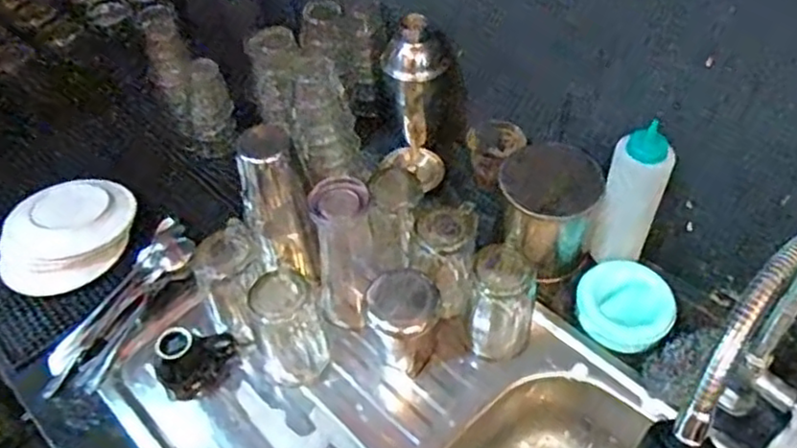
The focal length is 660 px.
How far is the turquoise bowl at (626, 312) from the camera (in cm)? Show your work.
Opposite edges: (575, 308), (677, 308)
Real size ≈ 11.4 cm
Apparent size = 677 - 575 = 102 px
Depth = focal length × real size / apparent size = 660 × 11.4 / 102 = 73.8 cm
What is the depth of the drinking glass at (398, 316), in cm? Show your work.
Opposite edges: (410, 268), (410, 377)
Real size ≈ 11.3 cm
Apparent size = 377 - 268 = 109 px
Depth = focal length × real size / apparent size = 660 × 11.3 / 109 = 68.4 cm
